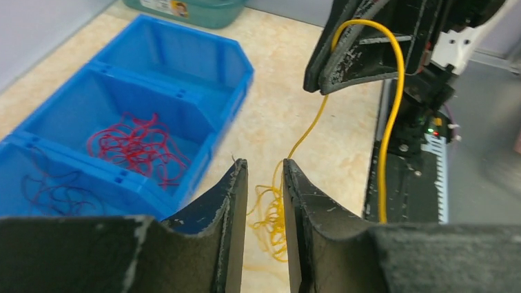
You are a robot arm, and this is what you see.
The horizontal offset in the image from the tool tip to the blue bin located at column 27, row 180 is 33.9 centimetres left.
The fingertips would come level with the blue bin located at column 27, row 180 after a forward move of 13.1 centimetres.
